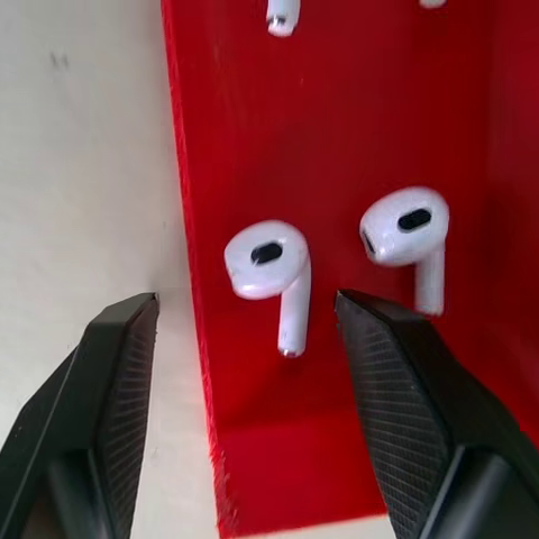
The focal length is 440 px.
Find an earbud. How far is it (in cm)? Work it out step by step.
Pixel: (266, 257)
Opposite edges: (256, 223), (298, 355)
Size in the image = √((298 − 256)² + (355 − 223)²) = 139 px
Actual size ≈ 3.2 cm
Depth = focal length × actual size / size in the image = 440 × 3.2 / 139 = 10.1 cm
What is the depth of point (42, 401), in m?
0.066
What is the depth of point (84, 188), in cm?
11.0
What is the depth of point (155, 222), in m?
0.111
